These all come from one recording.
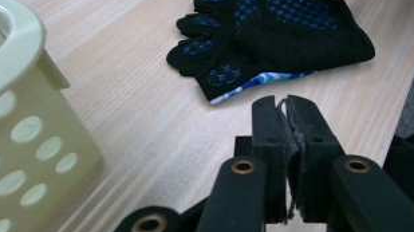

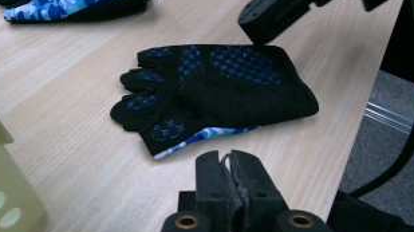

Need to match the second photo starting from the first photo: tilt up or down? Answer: up
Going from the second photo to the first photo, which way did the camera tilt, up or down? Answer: down
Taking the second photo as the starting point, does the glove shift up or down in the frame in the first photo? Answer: up
